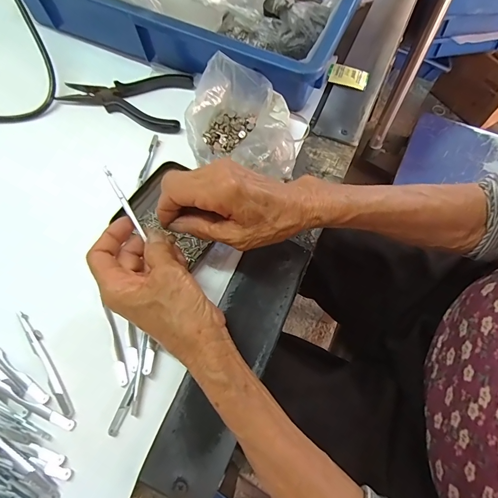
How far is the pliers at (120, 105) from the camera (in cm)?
40.8
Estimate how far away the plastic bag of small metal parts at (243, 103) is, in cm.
35.4
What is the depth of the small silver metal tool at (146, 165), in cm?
37.1
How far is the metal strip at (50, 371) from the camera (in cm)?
28.2
